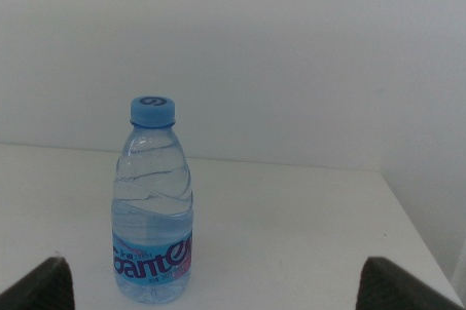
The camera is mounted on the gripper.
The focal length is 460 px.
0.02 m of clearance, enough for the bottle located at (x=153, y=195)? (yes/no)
No
